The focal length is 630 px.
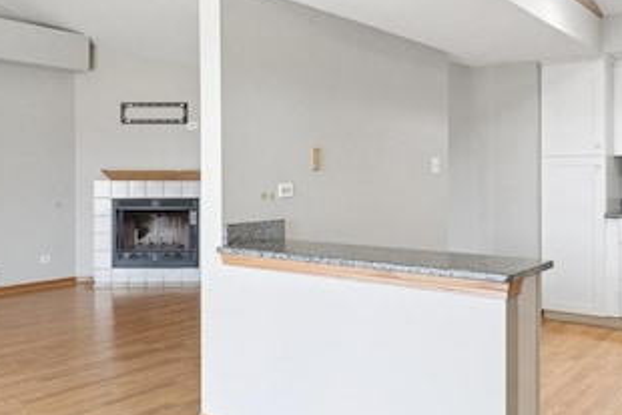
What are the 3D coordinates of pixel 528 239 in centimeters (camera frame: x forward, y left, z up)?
(605, -186, -27)

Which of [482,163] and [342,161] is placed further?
[482,163]

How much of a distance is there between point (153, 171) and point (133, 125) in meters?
0.59

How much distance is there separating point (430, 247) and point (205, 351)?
226 centimetres

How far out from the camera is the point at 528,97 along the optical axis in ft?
19.5

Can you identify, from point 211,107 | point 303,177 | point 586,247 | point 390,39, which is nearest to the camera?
point 211,107

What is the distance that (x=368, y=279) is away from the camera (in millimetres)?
2589

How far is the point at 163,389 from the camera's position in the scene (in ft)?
11.8

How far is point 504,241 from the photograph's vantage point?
6185 millimetres

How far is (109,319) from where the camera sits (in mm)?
5251

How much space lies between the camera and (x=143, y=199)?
7000mm

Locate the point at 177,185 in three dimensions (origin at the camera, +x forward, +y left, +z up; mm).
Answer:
(7086, 1534, 252)

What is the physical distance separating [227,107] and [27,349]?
8.25 feet

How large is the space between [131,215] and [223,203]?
4.42 meters

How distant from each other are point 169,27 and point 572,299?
434cm

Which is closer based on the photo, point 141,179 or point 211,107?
point 211,107

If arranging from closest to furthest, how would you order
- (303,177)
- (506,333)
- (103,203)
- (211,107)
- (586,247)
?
1. (506,333)
2. (211,107)
3. (303,177)
4. (586,247)
5. (103,203)

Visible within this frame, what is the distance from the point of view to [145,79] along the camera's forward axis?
711cm

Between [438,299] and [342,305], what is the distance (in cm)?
41

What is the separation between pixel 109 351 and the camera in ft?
14.1

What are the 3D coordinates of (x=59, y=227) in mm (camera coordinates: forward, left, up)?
(6668, 2784, -228)

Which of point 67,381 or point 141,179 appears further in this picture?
point 141,179

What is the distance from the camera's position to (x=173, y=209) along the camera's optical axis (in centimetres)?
718
